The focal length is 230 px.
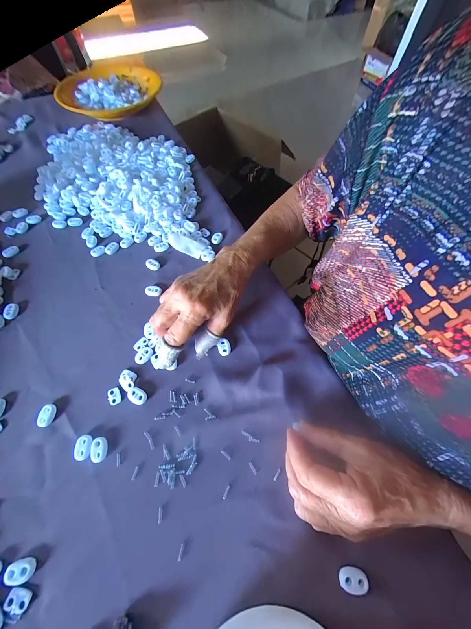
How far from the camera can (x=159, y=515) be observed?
21.1 cm

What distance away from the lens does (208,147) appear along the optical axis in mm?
1106

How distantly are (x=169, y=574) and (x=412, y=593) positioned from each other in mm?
200

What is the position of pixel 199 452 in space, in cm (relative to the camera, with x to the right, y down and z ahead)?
(-3.7, 14.1, 23.5)

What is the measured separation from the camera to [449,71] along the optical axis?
13.2 centimetres

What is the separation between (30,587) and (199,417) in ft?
0.60

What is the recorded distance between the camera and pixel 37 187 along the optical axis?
41.3cm

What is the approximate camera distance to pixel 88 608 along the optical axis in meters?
0.18

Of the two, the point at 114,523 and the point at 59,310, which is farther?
the point at 59,310

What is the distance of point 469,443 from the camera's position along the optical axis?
6.46 inches

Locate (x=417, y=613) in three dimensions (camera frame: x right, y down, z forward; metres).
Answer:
(0.144, 0.236, 0.180)

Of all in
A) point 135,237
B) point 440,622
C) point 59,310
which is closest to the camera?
point 440,622

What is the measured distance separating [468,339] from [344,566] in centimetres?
21.4

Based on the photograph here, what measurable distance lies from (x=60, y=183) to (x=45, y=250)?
0.464ft

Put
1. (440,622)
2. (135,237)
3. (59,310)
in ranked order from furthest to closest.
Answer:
(135,237)
(59,310)
(440,622)

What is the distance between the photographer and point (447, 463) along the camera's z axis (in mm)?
183

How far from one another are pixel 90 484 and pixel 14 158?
619 mm

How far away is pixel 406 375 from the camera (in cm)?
19.3

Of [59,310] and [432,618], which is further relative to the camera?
[59,310]

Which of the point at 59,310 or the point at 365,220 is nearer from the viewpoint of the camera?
the point at 365,220

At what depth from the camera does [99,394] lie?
0.26m

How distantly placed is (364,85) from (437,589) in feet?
7.40

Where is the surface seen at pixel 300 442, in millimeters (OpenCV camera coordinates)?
(60, 119, 211)
